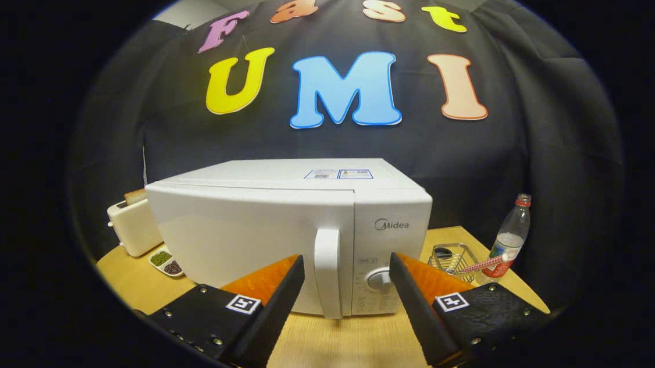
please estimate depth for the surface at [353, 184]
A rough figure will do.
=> 7 inches
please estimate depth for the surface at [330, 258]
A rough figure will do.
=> 5 inches
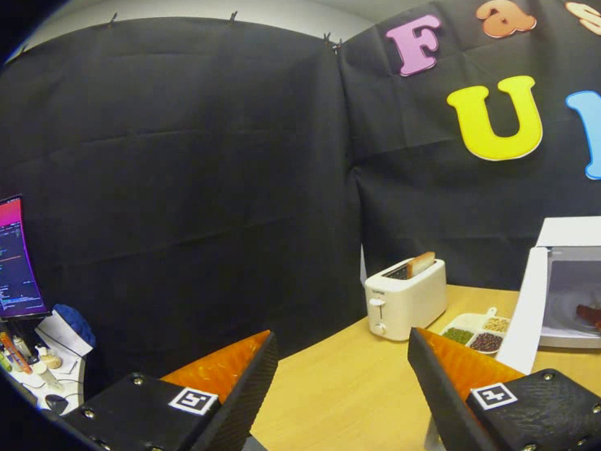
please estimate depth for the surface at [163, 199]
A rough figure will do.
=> 27 inches
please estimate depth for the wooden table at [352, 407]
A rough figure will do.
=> 13 inches
